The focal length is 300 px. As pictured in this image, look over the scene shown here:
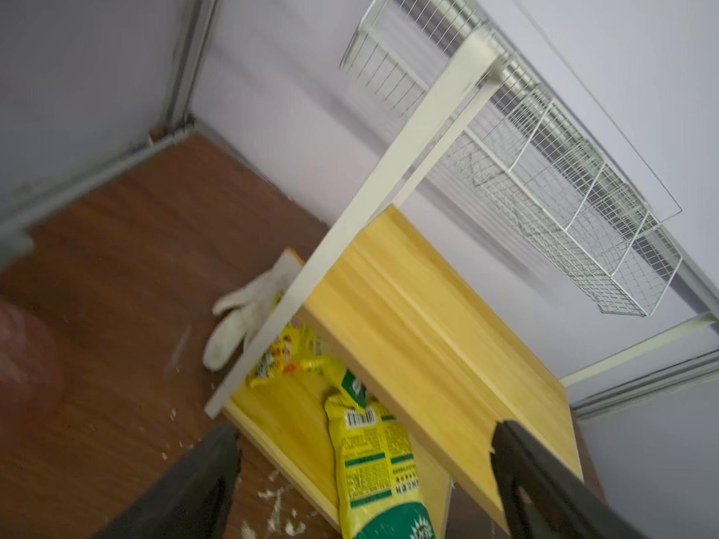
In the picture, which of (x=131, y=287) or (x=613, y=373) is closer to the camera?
(x=131, y=287)

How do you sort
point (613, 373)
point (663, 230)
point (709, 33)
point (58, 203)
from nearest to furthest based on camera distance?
point (58, 203) < point (709, 33) < point (663, 230) < point (613, 373)

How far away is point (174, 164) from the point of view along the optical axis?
0.461 m

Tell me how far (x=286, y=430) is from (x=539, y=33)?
23.31 inches

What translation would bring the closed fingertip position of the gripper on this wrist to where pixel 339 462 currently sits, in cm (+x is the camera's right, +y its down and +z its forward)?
(-2.2, 14.0, 22.3)

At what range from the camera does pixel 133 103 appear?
1.466 feet

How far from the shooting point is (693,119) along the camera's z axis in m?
0.443

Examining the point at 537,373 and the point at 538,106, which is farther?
the point at 538,106

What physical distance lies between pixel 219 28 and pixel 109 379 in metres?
0.486

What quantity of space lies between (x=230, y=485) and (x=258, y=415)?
0.239 metres

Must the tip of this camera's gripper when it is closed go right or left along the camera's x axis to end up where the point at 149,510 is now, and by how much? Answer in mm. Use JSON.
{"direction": "left", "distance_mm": 44}

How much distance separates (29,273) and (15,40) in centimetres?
19.4

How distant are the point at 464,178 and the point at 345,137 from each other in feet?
0.763

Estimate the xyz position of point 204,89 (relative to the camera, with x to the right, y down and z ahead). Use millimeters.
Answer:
(-268, -292, 522)

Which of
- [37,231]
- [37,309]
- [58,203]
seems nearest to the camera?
[37,309]

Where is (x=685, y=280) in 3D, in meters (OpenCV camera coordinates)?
(0.622, 0.020, 0.572)

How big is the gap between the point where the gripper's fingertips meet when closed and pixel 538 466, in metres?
0.048

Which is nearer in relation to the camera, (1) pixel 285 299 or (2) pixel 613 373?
(1) pixel 285 299

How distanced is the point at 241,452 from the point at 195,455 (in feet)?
0.920

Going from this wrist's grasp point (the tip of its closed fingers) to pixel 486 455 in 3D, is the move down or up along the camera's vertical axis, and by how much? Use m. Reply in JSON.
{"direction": "down", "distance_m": 0.075}

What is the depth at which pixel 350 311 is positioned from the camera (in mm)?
214

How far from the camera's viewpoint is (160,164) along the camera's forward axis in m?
0.443

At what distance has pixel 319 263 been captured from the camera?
0.174m

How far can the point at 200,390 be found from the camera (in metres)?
0.319

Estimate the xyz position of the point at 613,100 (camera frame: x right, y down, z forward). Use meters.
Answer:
(0.386, -0.241, 0.455)

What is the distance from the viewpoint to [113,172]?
399 millimetres

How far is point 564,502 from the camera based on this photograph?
0.061 metres
